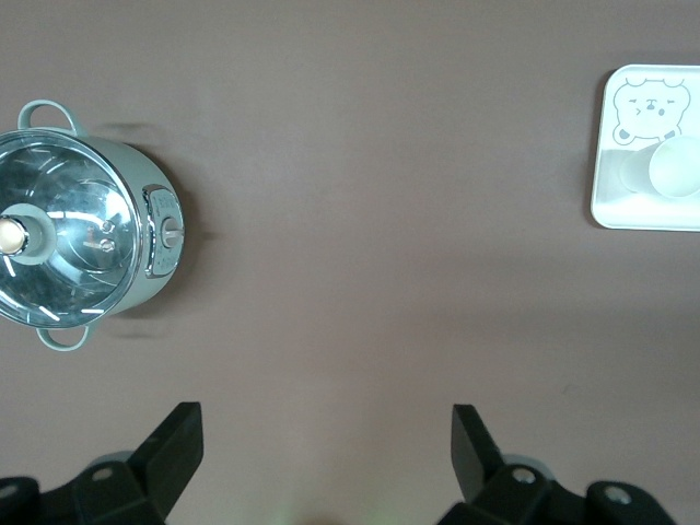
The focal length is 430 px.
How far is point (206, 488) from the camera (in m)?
0.71
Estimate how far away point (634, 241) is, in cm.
61.4
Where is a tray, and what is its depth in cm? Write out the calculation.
Location: (623, 209)
Edge pixels: (645, 65), (645, 229)
Span in the image = 229 - 65 = 164 px
Real span ~ 22.4 cm
Distance = focal length * real span / span in the image = 430 * 22.4 / 164 = 58.7 cm
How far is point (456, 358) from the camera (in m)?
0.65
